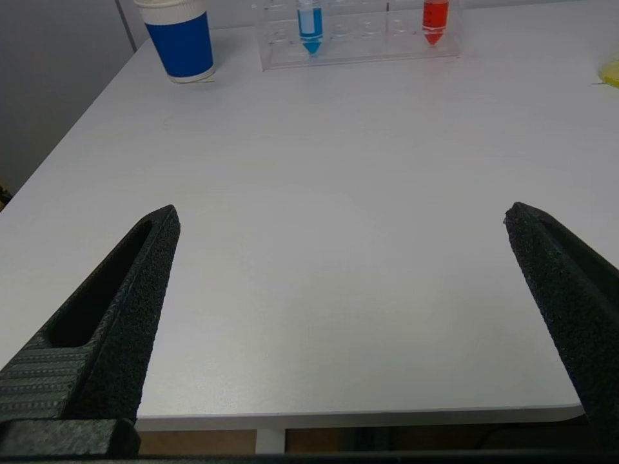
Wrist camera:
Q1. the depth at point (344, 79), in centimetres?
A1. 48.4 cm

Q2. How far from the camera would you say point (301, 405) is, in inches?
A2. 8.6 in

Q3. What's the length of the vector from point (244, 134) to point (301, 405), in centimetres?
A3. 28.6 cm

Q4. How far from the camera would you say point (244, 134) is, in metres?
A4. 0.423 m

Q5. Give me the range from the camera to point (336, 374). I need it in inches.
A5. 9.1 in

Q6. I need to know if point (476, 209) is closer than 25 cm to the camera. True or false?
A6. False

